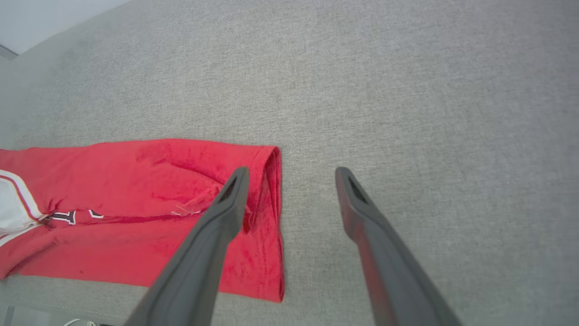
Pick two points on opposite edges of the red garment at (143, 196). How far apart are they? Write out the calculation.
Actual size ≈ 13.9 cm
Edges: (137, 285), (148, 141)
Size in the image = √((148 − 137)² + (285 − 141)²) = 144 px
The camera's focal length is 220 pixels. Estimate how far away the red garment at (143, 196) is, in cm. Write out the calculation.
Distance = focal length × actual size / size in the image = 220 × 13.9 / 144 = 21.2 cm
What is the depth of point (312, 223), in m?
0.18
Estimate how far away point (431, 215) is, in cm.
16.3
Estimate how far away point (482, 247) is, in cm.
15.2
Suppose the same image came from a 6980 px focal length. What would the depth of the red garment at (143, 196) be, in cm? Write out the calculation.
Distance = focal length × actual size / size in the image = 6980 × 13.9 / 144 = 673.8 cm
